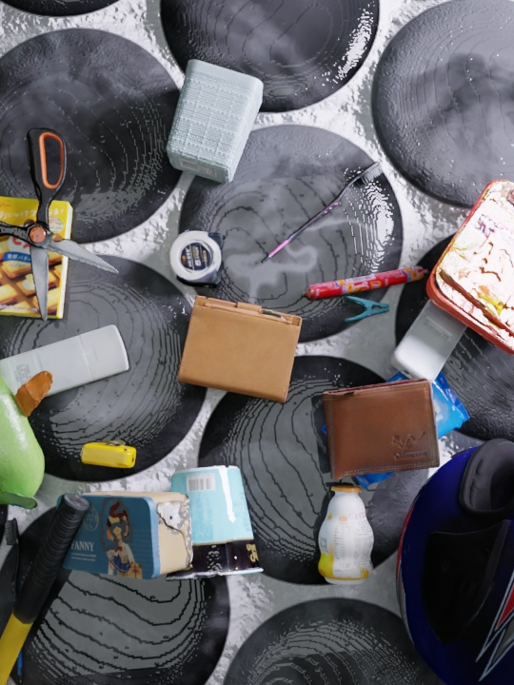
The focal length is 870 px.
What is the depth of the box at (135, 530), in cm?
95.8
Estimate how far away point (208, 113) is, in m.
0.982
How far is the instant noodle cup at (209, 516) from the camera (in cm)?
98.5
